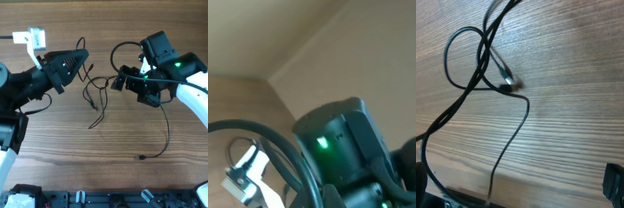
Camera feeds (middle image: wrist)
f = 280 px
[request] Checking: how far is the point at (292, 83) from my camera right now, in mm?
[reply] 1082 mm
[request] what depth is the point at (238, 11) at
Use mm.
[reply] 710 mm
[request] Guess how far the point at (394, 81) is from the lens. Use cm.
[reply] 91.1 cm
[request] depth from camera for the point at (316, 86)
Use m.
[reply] 1.036 m
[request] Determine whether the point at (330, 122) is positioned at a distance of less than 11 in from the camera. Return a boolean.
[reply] True
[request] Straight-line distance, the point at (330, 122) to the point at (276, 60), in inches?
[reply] 33.1 in
